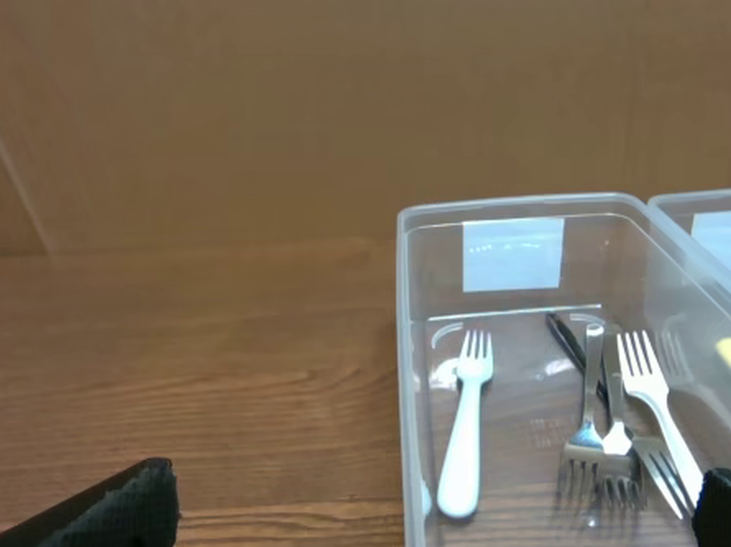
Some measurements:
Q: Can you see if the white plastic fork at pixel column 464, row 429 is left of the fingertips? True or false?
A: False
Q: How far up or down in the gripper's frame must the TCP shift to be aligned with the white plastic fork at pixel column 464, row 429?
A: Down 14.4 cm
